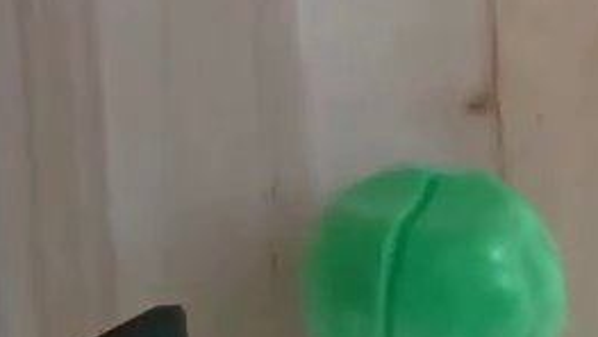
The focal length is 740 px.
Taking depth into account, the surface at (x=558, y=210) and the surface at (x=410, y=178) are 50 millimeters apart.
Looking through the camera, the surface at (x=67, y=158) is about 174 millimeters away.
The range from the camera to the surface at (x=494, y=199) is 132 millimeters.
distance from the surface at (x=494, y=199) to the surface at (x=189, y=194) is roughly 73 millimeters
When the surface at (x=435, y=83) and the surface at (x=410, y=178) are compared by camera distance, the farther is the surface at (x=435, y=83).
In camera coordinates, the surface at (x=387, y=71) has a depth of 175 millimeters.
